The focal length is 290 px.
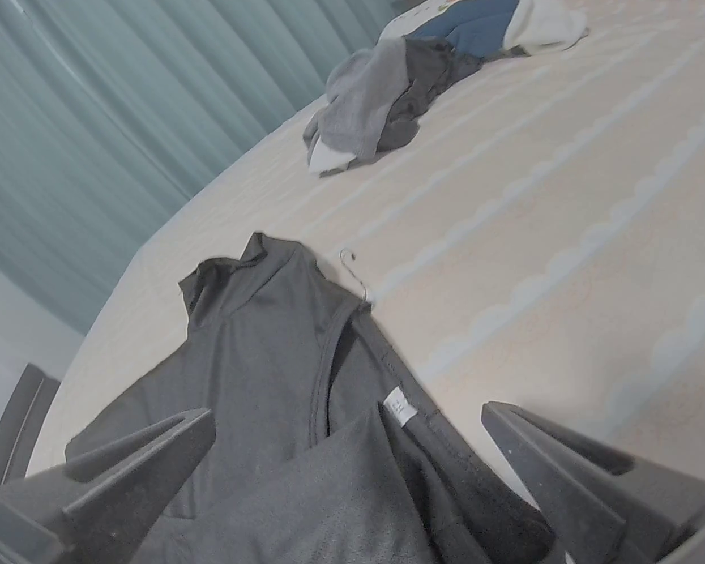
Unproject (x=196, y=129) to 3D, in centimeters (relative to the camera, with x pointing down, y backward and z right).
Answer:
(-81.4, -133.4, -83.6)

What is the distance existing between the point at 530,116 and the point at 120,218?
6.900 feet

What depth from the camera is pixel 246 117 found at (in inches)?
53.55

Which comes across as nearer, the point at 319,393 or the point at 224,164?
the point at 319,393

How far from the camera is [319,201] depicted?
1.227 ft

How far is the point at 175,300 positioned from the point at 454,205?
465mm

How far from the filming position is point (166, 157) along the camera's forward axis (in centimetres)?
138.0

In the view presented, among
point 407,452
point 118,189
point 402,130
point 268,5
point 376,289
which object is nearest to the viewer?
point 407,452

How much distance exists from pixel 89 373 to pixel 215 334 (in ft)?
1.975

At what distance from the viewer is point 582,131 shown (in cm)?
19.6

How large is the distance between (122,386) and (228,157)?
1.422 m

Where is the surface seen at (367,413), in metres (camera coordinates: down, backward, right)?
(0.073, -0.156, 0.009)

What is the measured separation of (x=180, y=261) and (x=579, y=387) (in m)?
0.711

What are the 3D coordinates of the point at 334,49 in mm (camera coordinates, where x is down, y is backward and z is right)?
(-1191, -1248, -81)

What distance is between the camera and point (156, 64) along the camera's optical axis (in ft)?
3.531

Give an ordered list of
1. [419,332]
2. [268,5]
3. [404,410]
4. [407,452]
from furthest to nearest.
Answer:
1. [268,5]
2. [419,332]
3. [404,410]
4. [407,452]

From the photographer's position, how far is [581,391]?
11.0cm

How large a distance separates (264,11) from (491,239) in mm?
1633

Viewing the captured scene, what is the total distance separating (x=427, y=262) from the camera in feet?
0.696

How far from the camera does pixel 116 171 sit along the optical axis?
4.431ft

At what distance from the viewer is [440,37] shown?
1.213 ft

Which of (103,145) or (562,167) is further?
(103,145)

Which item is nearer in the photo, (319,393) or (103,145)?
(319,393)
